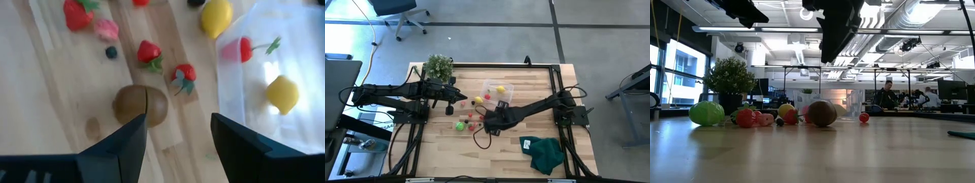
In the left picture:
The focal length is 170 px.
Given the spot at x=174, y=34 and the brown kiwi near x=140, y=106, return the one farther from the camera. The spot at x=174, y=34
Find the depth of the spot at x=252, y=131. Approximately 78 millimeters
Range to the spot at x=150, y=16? Approximately 234 millimeters
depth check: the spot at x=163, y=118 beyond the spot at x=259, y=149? Yes
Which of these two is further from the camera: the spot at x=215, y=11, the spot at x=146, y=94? The spot at x=215, y=11
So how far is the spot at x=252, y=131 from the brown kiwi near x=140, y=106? Approximately 125 millimeters
